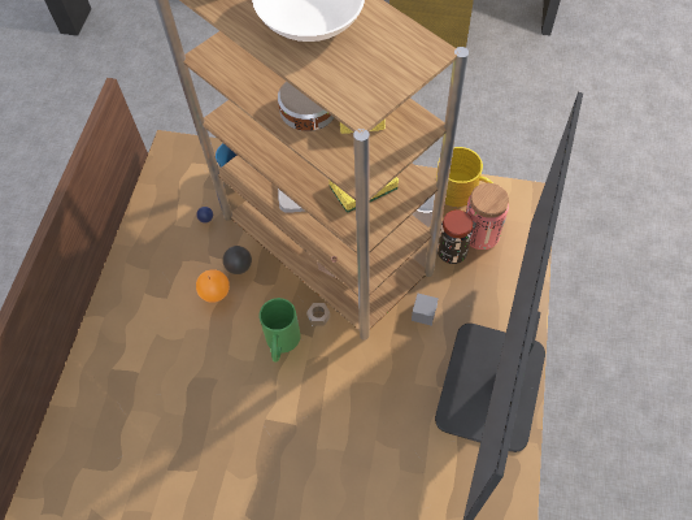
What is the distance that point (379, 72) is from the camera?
3.028 ft

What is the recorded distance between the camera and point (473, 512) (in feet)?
3.188

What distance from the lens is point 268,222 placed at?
151.7cm

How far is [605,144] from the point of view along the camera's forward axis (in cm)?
251.4

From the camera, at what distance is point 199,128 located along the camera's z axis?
50.13 inches

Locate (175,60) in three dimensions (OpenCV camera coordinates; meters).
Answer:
(-0.260, -0.305, 1.136)

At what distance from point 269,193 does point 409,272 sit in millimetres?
317

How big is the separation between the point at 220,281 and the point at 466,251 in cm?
48.3

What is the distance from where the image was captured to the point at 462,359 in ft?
4.436

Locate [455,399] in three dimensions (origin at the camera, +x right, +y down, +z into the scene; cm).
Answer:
(19.8, 25.3, 131.5)

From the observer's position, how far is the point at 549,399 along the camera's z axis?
2.069 metres

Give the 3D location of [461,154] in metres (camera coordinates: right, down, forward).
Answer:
(0.241, -0.221, 1.515)

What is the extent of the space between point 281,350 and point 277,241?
24.8 centimetres

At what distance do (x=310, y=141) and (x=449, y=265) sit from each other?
514mm

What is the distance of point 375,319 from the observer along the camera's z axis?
55.20 inches

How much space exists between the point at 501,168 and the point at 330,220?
1445 millimetres

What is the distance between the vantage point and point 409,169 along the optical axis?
1.211m
